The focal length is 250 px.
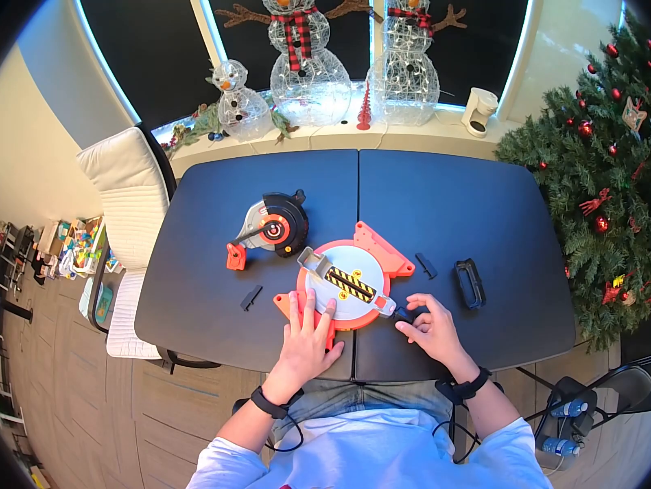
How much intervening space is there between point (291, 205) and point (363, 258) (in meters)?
0.179

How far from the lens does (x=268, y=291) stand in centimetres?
51.9

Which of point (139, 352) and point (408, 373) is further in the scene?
point (139, 352)

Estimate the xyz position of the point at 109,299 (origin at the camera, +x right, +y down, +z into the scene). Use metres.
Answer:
(-1.313, 0.321, 1.066)

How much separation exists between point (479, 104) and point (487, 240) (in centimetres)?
100.9

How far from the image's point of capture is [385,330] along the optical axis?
45.4 centimetres

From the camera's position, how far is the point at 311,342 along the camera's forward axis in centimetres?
39.9

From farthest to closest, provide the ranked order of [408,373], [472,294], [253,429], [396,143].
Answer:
[396,143] > [472,294] > [408,373] > [253,429]

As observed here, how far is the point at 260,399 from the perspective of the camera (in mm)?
339

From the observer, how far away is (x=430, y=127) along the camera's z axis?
119.2 centimetres

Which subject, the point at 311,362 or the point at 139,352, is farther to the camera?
the point at 139,352

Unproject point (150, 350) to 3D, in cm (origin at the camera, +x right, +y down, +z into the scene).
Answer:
(-66.9, 39.4, 71.7)

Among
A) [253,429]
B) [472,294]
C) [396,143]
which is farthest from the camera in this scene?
[396,143]

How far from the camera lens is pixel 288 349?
0.395 metres

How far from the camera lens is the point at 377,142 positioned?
121.3cm

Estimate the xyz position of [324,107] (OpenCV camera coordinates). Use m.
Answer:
(-0.013, -0.705, 1.154)

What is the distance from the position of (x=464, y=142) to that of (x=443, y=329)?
1.082 meters

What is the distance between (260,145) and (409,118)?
0.824m

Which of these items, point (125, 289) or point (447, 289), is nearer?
point (447, 289)

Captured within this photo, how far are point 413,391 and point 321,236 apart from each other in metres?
0.406

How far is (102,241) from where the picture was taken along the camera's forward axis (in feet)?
3.617

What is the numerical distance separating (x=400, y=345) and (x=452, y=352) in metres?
0.108

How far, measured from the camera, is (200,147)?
129.1 centimetres
